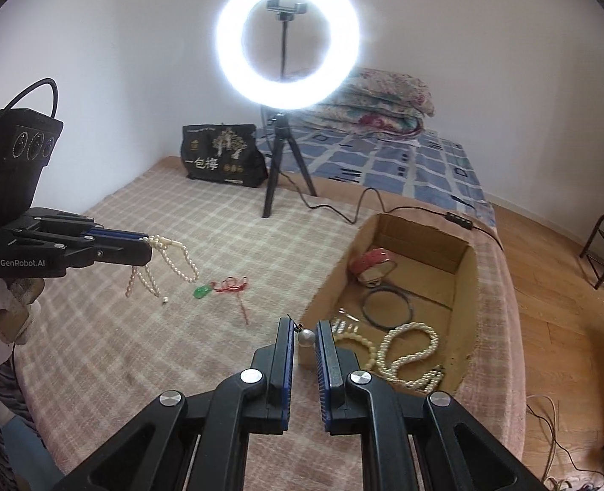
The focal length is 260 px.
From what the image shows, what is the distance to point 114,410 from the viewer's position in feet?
0.640

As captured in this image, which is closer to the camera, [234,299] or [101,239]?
[101,239]

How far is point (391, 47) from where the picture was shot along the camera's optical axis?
1.134 metres

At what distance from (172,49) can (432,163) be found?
40.08 inches

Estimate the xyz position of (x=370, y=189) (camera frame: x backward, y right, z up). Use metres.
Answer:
(-0.606, 0.165, 0.136)

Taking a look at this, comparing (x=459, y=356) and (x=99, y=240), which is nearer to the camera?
(x=99, y=240)

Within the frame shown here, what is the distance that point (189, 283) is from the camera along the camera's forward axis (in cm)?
35.8

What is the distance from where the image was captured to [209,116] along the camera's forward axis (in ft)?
2.901

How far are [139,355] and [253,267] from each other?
21.0 cm

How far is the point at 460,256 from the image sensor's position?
35.9 cm

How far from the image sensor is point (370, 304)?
0.332 metres

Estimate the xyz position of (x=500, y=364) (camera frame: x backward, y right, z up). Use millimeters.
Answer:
(-234, 252, -146)

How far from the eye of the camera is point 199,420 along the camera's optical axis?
0.061 m

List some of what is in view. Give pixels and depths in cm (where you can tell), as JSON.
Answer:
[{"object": "open brown cardboard box", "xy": [461, 298], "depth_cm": 30.3}, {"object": "round silvery pearl earring", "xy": [307, 337]}, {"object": "pink checked woollen blanket", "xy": [127, 344], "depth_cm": 26.7}]

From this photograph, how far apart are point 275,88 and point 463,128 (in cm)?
138.3

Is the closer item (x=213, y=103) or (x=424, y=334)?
(x=424, y=334)

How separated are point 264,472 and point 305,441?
5.2cm

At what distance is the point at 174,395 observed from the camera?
0.064 m
